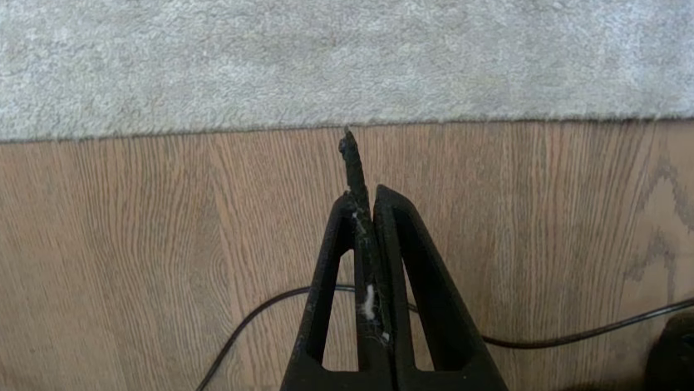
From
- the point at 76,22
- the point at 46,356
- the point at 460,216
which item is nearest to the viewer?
the point at 76,22

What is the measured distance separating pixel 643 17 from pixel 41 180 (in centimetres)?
52.9

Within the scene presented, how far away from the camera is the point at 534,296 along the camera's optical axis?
53.3 centimetres

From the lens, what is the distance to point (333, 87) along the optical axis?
45.3 cm

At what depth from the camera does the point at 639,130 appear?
1.565 ft

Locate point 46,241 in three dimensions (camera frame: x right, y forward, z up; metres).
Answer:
(-0.299, 0.517, -0.046)

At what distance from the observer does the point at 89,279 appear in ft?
1.740

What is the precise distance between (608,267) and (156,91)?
446 mm

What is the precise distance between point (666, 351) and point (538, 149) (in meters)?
0.244

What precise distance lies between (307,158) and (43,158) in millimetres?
244

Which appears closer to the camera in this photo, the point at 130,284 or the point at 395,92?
the point at 395,92

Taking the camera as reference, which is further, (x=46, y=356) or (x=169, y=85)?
(x=46, y=356)

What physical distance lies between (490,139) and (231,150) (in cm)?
22.9

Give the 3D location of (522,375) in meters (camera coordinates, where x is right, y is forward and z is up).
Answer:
(0.186, 0.567, -0.193)

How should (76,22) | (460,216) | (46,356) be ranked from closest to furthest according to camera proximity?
1. (76,22)
2. (460,216)
3. (46,356)

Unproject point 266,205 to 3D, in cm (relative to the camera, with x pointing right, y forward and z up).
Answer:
(-7.6, 50.0, -1.1)

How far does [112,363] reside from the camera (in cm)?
56.7

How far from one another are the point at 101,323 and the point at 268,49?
0.336 meters

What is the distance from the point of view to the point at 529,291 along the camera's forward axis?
0.531 metres

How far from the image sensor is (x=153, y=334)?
552 millimetres

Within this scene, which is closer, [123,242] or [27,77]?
[27,77]

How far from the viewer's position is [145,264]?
0.523 metres

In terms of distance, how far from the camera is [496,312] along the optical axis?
54.0cm
